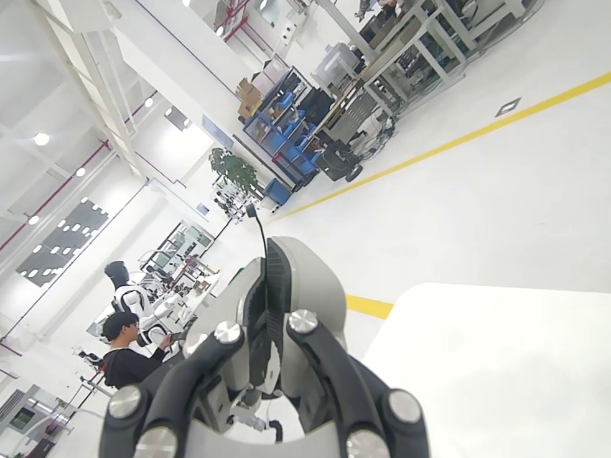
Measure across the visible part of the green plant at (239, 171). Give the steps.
True size ~ 110.9 cm
Edge pixels: (211, 153), (259, 185)
Size in the image = sqrt((259 - 211)**2 + (185 - 153)**2) = 58 px
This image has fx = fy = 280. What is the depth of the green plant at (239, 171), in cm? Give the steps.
Distance from the camera = focal length * true size / size in the image = 280 * 110.9 / 58 = 535.4 cm
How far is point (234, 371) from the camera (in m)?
0.09
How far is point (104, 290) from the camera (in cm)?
667.9
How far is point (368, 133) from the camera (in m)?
4.05
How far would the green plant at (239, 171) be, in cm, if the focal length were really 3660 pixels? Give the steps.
Distance from the camera = focal length * true size / size in the image = 3660 * 110.9 / 58 = 6998.2 cm
